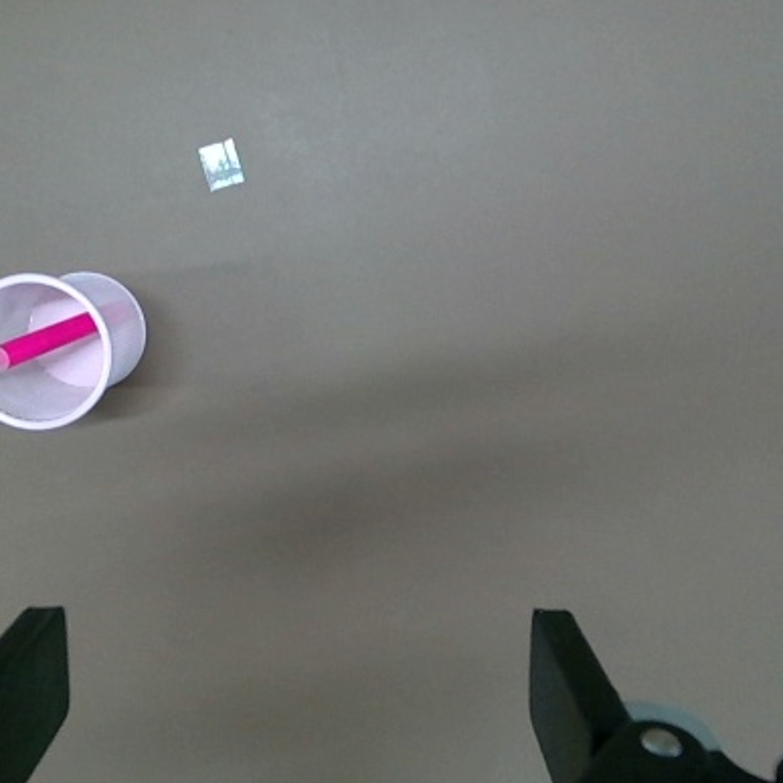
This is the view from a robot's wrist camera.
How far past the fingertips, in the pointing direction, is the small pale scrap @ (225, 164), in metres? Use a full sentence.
For the fingertips to be even with the small pale scrap @ (225, 164), the arm must advance 0.375 m.
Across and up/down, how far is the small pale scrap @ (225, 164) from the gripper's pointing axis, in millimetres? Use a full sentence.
The sideways and vertical offset from the gripper's axis to the small pale scrap @ (225, 164) is 75 mm left and 141 mm up.
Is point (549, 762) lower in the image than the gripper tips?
Yes.
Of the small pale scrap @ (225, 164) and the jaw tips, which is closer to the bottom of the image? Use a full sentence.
The jaw tips are closer to the bottom edge than the small pale scrap @ (225, 164).
